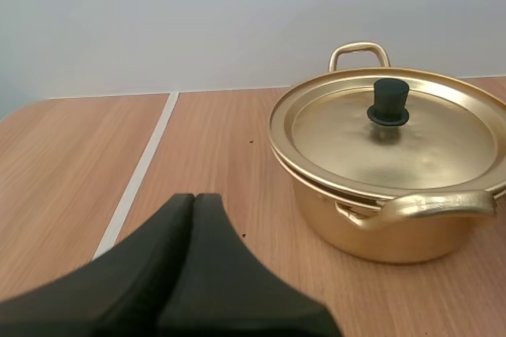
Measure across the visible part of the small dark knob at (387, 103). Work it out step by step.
True size ≈ 3.3 cm
Endpoints: (387, 78), (387, 125)
Size in the image = 125 - 78 = 47 px
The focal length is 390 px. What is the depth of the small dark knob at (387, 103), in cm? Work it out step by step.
Depth = focal length * true size / size in the image = 390 * 3.3 / 47 = 27.4 cm
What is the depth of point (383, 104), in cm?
26.2
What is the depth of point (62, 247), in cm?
29.9
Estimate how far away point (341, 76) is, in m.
0.34
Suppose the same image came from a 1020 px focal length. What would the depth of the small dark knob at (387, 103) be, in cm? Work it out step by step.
Depth = focal length * true size / size in the image = 1020 * 3.3 / 47 = 71.6 cm
